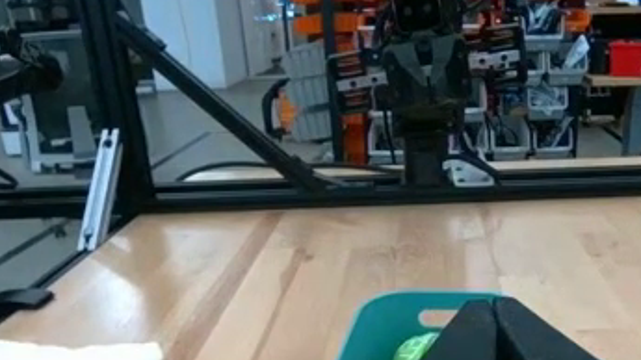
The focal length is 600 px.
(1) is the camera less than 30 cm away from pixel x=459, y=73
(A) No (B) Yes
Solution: A
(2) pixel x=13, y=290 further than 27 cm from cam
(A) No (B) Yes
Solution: B
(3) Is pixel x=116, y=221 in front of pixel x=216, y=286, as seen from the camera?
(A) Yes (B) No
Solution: B
